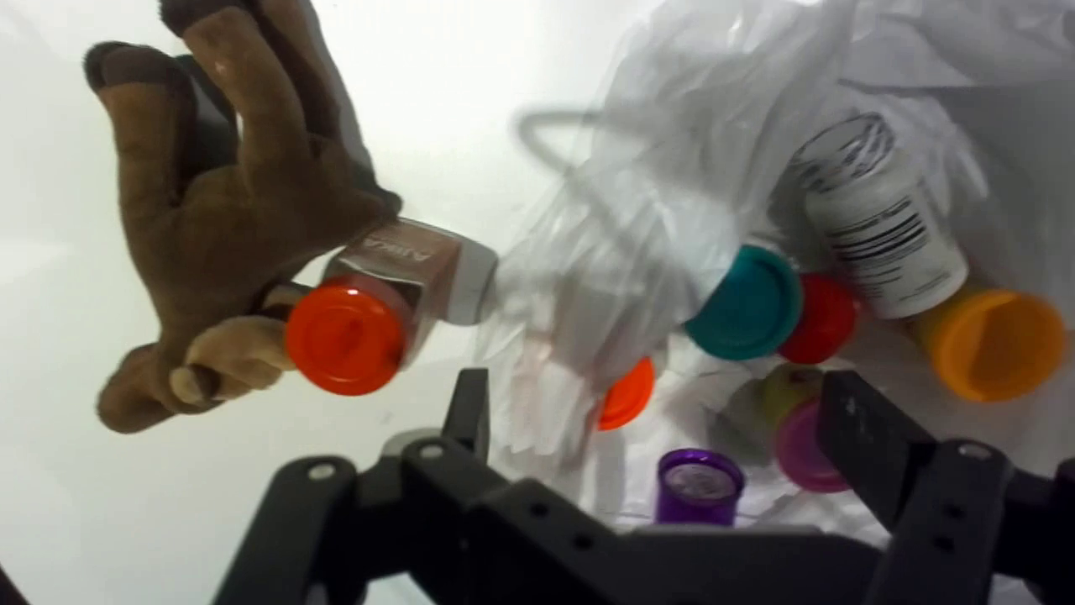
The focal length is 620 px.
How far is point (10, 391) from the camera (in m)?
0.371
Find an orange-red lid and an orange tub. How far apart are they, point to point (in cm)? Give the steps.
Orange-red lid: pixel (629, 394), depth ≈ 28.1 cm
Orange tub: pixel (999, 345), depth ≈ 26.9 cm
Gap across the image ≈ 16.2 cm
Depth gap = 28.1 − 26.9 = 1.2 cm
Distance = √(gap across the image² + depth gap²) = √(16.2² + 1.2²) = 16.2 cm
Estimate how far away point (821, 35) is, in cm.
23.0
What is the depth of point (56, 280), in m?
0.342
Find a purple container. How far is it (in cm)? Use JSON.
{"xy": [699, 488], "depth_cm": 32.8}
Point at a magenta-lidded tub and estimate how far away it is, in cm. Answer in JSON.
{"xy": [803, 453], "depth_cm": 29.3}
